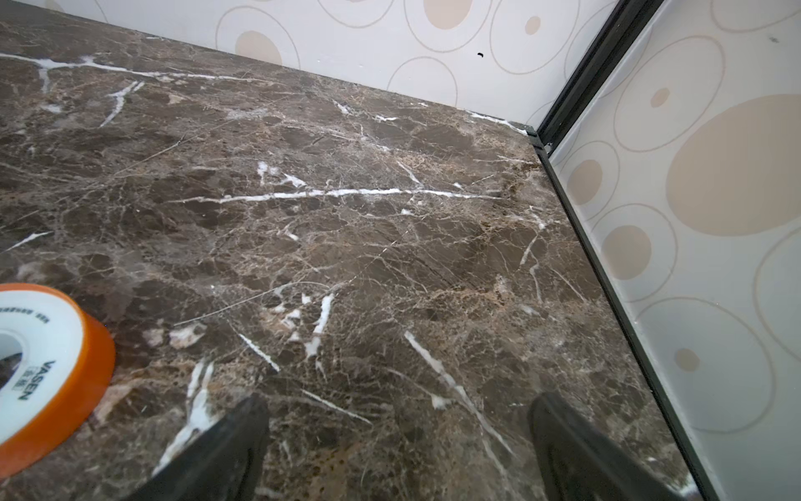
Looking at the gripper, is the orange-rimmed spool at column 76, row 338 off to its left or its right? Pretty sure it's left.
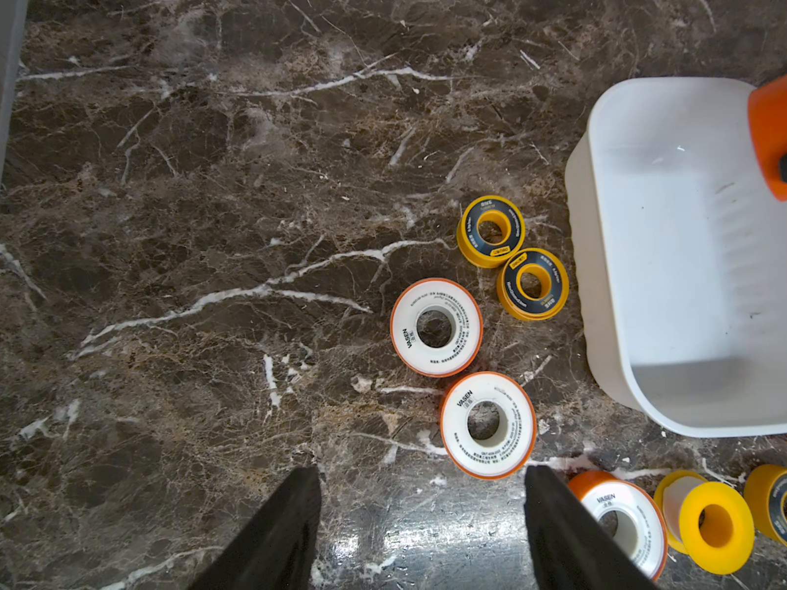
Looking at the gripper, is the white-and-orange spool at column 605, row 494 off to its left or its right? Pretty sure it's right.
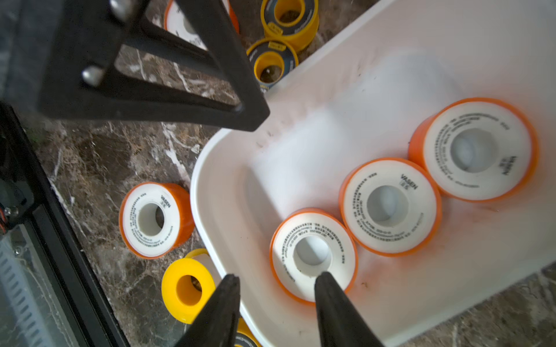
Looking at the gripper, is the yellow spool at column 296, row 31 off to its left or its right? Pretty sure it's right.
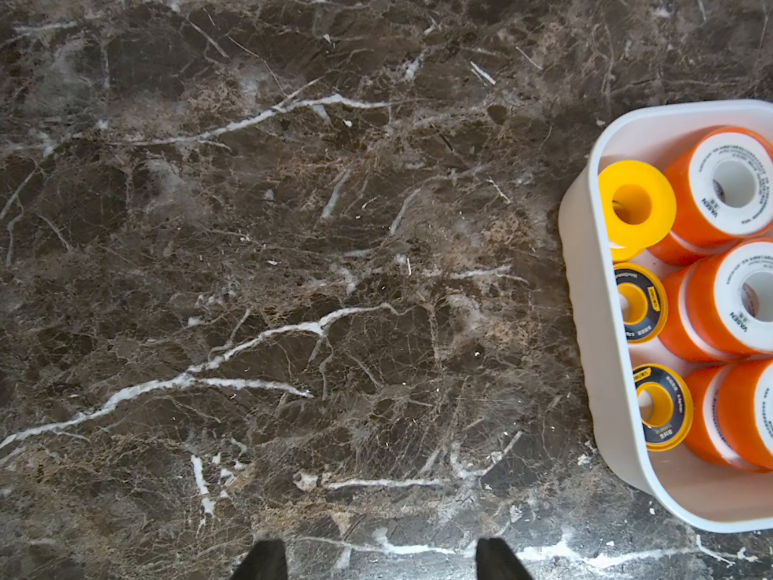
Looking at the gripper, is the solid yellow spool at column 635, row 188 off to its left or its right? Pretty sure it's right.
